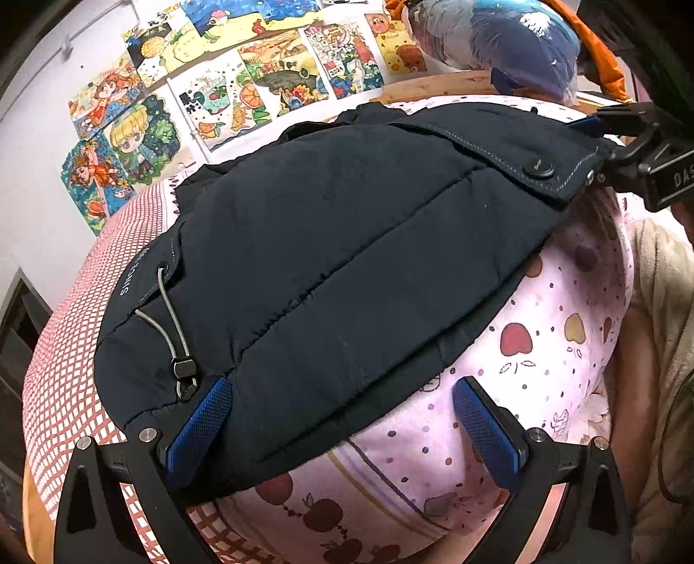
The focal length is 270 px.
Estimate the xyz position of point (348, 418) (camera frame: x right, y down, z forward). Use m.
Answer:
(0.002, 0.044, 0.096)

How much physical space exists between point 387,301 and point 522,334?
6.9 cm

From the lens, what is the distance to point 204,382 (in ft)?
0.308

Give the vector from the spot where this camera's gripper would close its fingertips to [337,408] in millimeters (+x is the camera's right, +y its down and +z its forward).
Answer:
(-2, 4, -38)

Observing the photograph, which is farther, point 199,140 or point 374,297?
point 199,140

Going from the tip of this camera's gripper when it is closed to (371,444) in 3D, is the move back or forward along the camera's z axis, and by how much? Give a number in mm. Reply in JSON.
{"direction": "back", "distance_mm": 35}

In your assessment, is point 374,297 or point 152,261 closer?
point 374,297

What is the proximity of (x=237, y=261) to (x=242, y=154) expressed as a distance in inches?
36.84

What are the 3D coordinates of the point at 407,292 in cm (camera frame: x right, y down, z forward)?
(2.4, -0.4, 9.8)

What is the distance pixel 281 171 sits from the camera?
129 mm

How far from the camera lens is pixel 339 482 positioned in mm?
92

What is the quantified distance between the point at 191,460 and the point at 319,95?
113.3 centimetres

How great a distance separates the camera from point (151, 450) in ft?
0.183

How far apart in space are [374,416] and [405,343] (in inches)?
1.24

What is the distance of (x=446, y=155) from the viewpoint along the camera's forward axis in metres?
0.114

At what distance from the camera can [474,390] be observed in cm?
8.8

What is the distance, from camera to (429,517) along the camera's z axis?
0.087 meters

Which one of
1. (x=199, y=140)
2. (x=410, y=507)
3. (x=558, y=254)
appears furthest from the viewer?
(x=199, y=140)

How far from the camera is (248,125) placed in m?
0.773

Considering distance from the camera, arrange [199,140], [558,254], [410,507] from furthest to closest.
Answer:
[199,140] > [558,254] > [410,507]

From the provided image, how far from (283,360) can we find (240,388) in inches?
0.90

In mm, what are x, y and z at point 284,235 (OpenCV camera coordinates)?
(-26, -29, 115)

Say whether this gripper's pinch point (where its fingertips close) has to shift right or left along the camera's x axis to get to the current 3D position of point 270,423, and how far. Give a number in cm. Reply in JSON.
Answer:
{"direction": "left", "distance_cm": 2.7}

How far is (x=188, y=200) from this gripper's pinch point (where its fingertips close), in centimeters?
40.2

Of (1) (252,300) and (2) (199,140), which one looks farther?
(2) (199,140)

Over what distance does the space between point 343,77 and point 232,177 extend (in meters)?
1.066

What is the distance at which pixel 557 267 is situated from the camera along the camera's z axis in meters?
0.117
